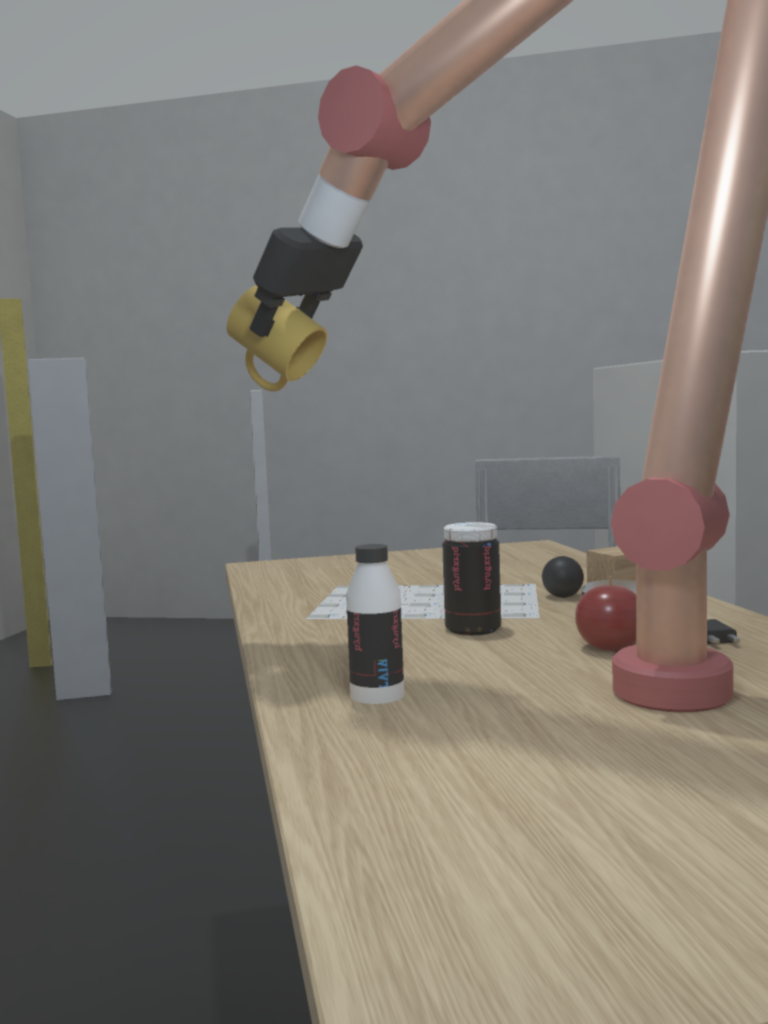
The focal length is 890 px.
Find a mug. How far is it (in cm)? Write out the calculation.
Position in the image: (277, 340)
Endpoints: (230, 312), (309, 369)
Apparent size = √((309 - 230)² + (369 - 312)²) = 97 px
Actual size ≈ 11.1 cm
Depth = focal length · actual size / apparent size = 890 · 11.1 / 97 = 101.8 cm
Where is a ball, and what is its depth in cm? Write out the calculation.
Position in the image: (562, 576)
Endpoints: (542, 577), (583, 577)
Apparent size = 583 - 542 = 41 px
Actual size ≈ 5.4 cm
Depth = focal length · actual size / apparent size = 890 · 5.4 / 41 = 117.2 cm
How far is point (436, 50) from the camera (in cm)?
81.7
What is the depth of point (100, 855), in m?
2.093
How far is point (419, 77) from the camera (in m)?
0.831
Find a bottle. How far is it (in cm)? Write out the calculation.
Position in the image: (374, 629)
Endpoints: (371, 544), (377, 703)
Apparent size = √((377 - 371)² + (703 - 544)²) = 159 px
Actual size ≈ 14.4 cm
Depth = focal length · actual size / apparent size = 890 · 14.4 / 159 = 80.6 cm
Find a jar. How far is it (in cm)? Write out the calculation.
Position in the image: (471, 578)
Endpoints: (470, 523), (473, 635)
Apparent size = √((473 - 470)² + (635 - 523)²) = 112 px
Actual size ≈ 12.9 cm
Depth = focal length · actual size / apparent size = 890 · 12.9 / 112 = 102.5 cm
